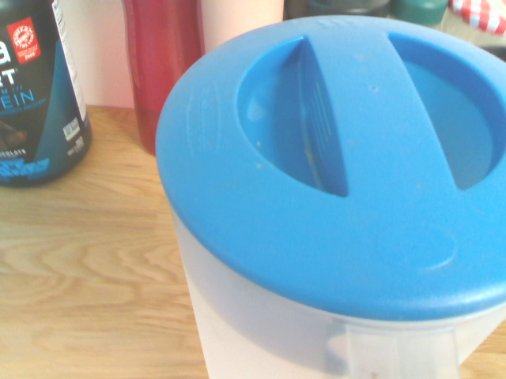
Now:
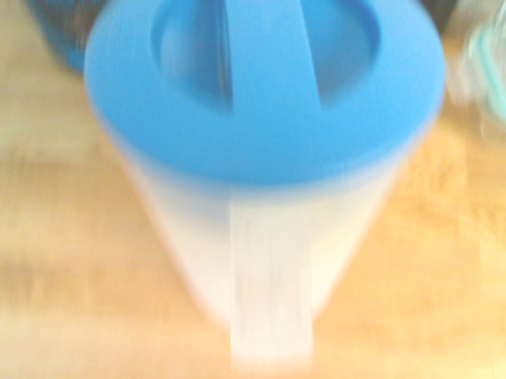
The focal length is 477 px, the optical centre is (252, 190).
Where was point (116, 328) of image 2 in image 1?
out of view
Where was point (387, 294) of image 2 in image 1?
out of view
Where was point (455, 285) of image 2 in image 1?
out of view
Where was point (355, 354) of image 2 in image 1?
out of view
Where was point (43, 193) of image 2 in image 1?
out of view
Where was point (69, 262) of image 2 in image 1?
out of view
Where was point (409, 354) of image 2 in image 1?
out of view
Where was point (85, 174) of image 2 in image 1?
out of view
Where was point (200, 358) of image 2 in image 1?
out of view
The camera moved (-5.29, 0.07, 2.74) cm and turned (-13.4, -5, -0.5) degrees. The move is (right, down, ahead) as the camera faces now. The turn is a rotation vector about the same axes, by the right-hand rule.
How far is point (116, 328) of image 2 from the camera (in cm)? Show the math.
In image 1: out of view, so can't triangulate
Depth by eye ≈ 35.6 cm
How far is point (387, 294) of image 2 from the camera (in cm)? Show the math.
In image 1: out of view, so can't triangulate
Depth by eye ≈ 37.4 cm
